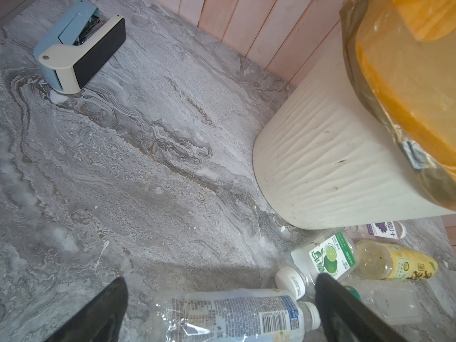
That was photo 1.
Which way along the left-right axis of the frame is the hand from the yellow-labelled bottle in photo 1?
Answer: Left
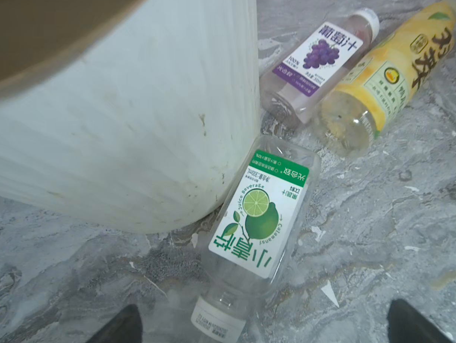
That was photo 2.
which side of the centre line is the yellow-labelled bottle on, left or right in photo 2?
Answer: Right
